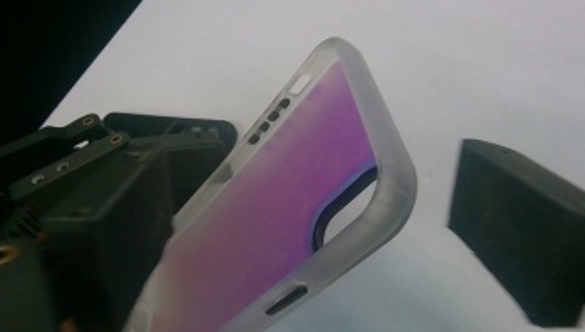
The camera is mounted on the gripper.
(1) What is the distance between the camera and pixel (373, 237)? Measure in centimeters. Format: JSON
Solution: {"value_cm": 7.4}
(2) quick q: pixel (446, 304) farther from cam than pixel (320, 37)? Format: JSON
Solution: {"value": false}
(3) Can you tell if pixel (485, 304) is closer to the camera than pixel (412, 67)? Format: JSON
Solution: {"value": true}
